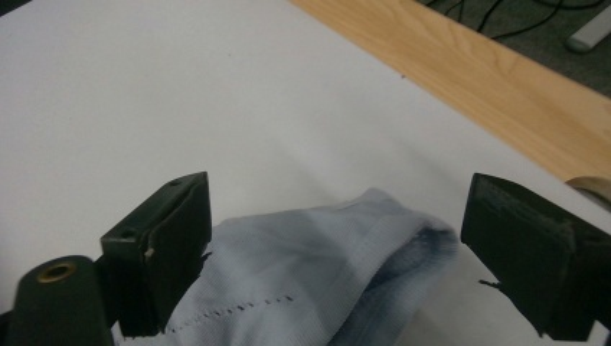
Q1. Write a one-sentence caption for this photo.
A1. A robot gripper's dark jaws are open around a crumpled blue cloth on a white surface.

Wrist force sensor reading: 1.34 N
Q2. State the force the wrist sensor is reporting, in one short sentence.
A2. The wrist sensor is reporting a force of 1.34 N.

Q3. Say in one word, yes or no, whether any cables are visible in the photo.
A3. Yes.

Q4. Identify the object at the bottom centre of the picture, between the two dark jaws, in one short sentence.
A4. It is a folded piece of light blue fabric with a line of dark stitch-like marks.

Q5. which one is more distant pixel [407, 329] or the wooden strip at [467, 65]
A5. The wooden strip at [467, 65].

